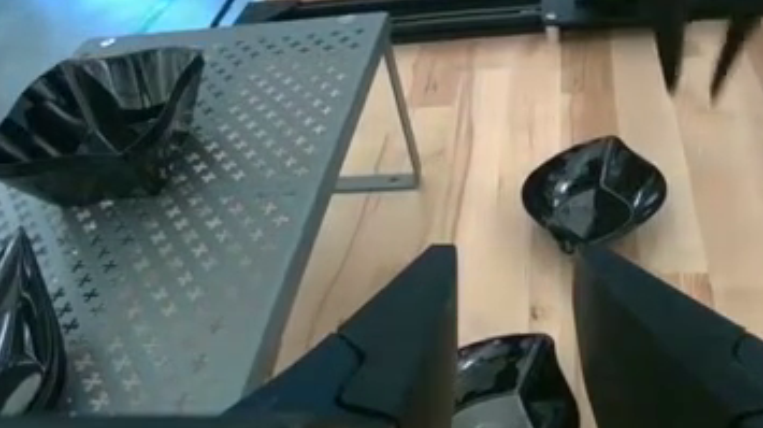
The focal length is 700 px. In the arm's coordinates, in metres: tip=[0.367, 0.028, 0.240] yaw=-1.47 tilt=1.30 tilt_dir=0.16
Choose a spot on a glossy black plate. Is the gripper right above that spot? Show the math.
Glossy black plate: pixel (596, 188)
Where the gripper would land: below the picture
Gap right in the picture: about 0.037 m
Gap up in the picture: about 0.277 m
Picture right, in the arm's axes = (cos(yaw), sin(yaw)) = (cos(-1.47), sin(-1.47)) = (0.101, -0.995)
Picture up, in the arm's axes = (-sin(yaw), cos(yaw)) = (0.995, 0.101)
Move = gap right * picture right + gap up * picture up = 0.037 * (0.101, -0.995) + 0.277 * (0.995, 0.101) = (0.279, -0.009) m
Target = tip + move = (0.367, 0.028) + (0.279, -0.009) = (0.646, 0.019) m
Distance to move = sqrt(0.279^2 + (-0.009)^2) = 0.279 m
Lined up (within 0.02 m)? 0.279 >= 0.02, so no
